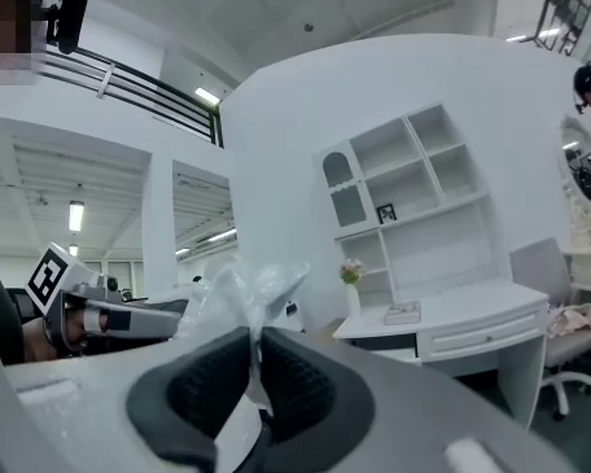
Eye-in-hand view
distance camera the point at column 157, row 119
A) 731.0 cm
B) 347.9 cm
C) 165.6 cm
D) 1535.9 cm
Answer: C)
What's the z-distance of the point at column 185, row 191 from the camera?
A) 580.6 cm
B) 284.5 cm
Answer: B)
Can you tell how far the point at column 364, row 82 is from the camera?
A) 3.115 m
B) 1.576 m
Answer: B)
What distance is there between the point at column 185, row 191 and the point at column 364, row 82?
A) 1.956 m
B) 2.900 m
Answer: B)
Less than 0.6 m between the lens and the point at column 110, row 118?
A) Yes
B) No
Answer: B)
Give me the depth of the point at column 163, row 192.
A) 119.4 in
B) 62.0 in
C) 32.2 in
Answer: B)
